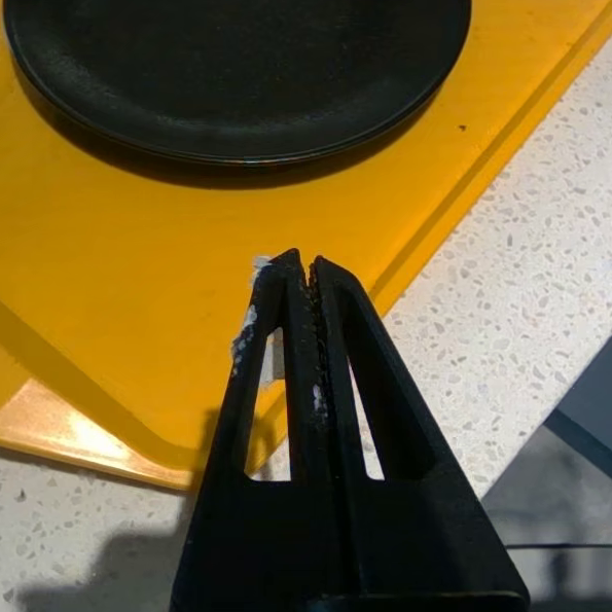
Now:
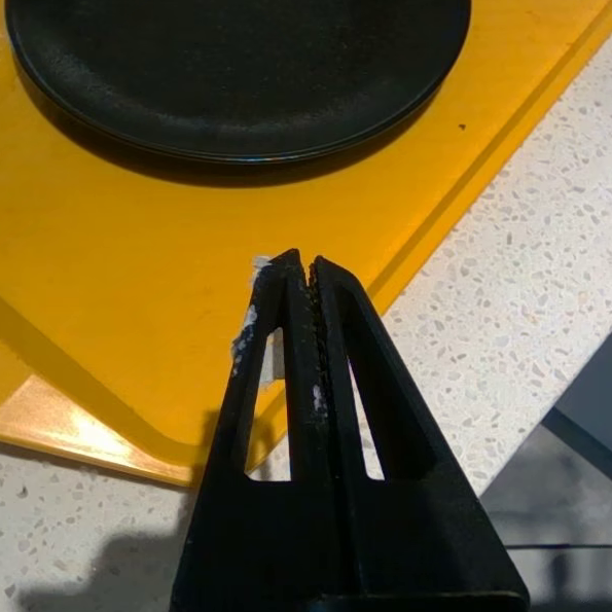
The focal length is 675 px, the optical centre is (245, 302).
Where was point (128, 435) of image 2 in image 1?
[126, 439]
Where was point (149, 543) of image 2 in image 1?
[148, 547]
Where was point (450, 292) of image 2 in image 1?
[450, 294]
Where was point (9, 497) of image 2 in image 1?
[8, 501]
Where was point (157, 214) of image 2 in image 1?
[156, 216]
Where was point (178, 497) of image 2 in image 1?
[177, 501]
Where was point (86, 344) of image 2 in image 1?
[85, 346]
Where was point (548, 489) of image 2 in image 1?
[549, 487]
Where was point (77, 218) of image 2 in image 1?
[76, 220]
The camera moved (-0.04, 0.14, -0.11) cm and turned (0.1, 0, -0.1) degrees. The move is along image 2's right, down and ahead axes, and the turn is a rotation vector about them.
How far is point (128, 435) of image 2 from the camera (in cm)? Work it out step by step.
Match in image 1: (126, 439)
Lens distortion: small
Corrected for the turn = (126, 439) rotated by (-0.1, 0, 0.1) degrees = (126, 440)
Shift in y = 440 - 435 = 5 px, too small to triangulate
Depth: about 20.9 cm
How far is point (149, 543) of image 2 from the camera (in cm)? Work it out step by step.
Match in image 1: (148, 547)
Lens distortion: small
Corrected for the turn = (148, 547) rotated by (-0.1, 0, 0.1) degrees = (148, 548)
Shift in y = 548 - 543 = 5 px, too small to triangulate
Depth: about 21.0 cm
